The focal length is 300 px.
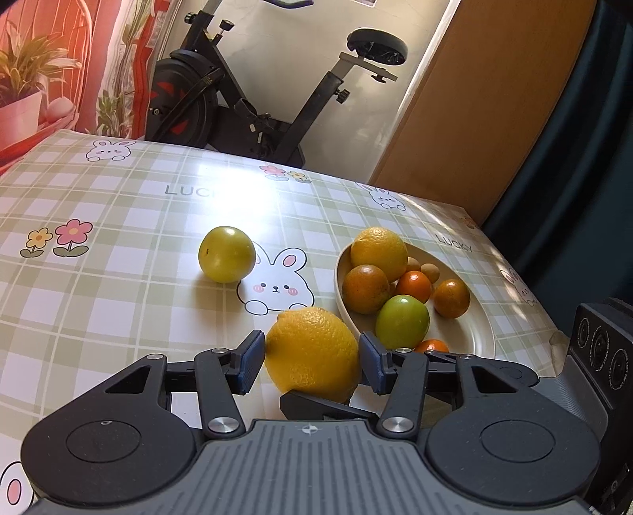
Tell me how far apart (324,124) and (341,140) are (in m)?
0.112

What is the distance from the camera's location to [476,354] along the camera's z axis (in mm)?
267

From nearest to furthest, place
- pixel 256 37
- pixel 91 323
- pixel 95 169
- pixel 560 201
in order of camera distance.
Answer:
pixel 91 323 < pixel 95 169 < pixel 560 201 < pixel 256 37

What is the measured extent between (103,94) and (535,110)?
110.7 centimetres

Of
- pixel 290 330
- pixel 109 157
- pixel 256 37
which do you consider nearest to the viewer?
pixel 290 330

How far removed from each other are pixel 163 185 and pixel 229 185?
3.38 inches

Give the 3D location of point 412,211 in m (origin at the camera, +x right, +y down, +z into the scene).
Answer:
(0.185, -0.100, 0.506)

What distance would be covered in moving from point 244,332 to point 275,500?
185 mm

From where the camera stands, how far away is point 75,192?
25.1cm

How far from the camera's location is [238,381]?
9.5 cm

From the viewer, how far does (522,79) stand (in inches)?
17.18

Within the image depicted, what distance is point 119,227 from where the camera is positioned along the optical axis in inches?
9.58

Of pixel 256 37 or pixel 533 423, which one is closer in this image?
pixel 533 423

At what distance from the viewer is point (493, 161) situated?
57.6cm

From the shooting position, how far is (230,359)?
0.102 meters

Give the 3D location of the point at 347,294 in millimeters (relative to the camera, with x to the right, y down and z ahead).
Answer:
(32, 23, 252)

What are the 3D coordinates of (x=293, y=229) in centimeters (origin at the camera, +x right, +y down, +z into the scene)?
(-1.8, -4.2, 33.7)

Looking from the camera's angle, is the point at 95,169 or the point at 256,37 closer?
the point at 95,169

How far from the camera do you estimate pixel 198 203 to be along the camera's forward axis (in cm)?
31.3

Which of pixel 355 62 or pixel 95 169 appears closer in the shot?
pixel 95 169

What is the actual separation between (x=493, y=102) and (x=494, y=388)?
690 millimetres

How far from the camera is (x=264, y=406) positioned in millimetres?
181

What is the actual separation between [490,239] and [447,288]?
493 millimetres
